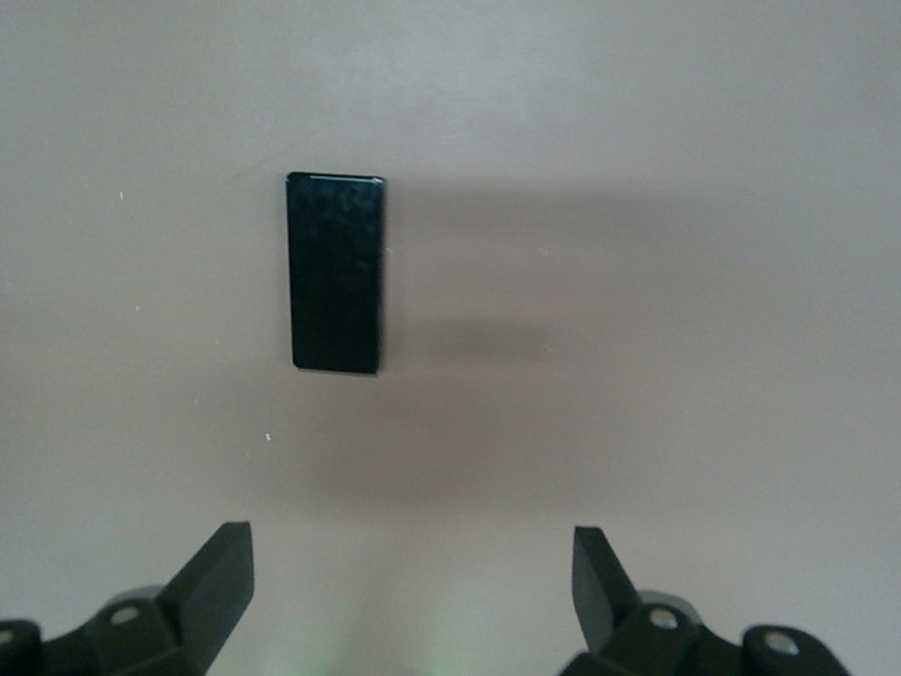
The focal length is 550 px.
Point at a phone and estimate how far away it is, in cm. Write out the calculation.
Location: (335, 211)
Edges: (335, 175), (335, 371)
Apparent span = 371 - 175 = 196 px
Actual span ≈ 15.8 cm
Depth = focal length × actual span / apparent span = 550 × 15.8 / 196 = 44.3 cm
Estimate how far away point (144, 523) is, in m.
0.528
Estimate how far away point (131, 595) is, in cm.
56.3
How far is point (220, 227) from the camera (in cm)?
42.0
